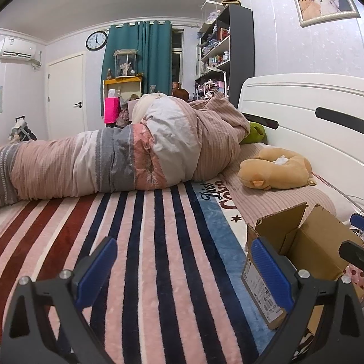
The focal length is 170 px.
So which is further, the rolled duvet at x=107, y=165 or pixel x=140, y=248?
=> the rolled duvet at x=107, y=165
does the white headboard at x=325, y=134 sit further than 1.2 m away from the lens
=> no
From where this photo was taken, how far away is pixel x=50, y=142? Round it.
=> 0.57 m
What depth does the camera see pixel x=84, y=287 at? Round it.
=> 0.06 m
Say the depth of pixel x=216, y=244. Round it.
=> 0.43 m
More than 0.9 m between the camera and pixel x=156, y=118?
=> no
